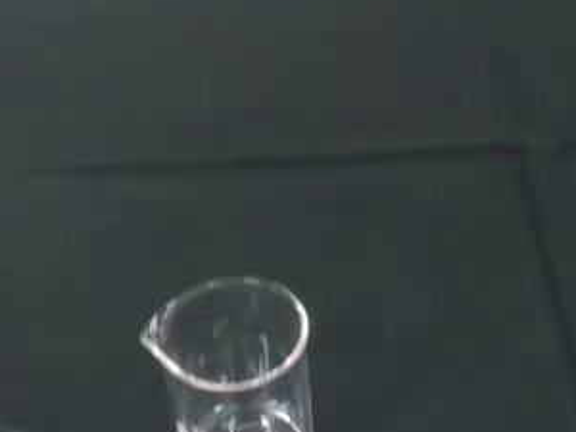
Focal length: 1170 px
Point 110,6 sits 93.2 cm from the camera.
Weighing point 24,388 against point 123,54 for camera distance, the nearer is point 24,388.
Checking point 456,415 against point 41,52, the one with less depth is point 456,415.
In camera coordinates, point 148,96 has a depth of 83.6 cm.
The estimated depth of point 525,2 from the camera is 90.6 cm.
